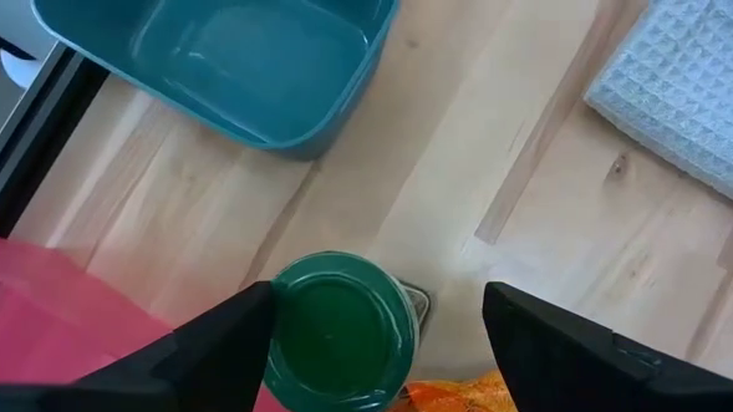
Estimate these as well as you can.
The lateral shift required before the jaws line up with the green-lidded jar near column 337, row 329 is 1.1 centimeters to the left.
